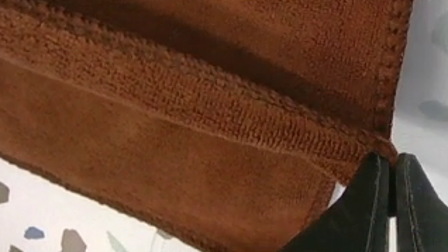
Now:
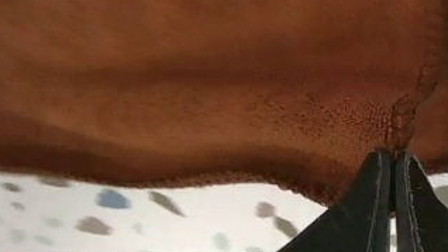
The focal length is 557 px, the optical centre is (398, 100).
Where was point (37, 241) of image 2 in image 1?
out of view
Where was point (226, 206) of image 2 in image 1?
out of view
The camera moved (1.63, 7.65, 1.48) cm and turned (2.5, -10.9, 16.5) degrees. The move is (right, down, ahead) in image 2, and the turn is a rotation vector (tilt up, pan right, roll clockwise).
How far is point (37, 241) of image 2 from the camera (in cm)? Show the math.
Match in image 1: out of view, so can't triangulate
Depth: about 29.9 cm
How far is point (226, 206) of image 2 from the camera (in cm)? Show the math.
Match in image 1: out of view, so can't triangulate
Depth: about 25.2 cm
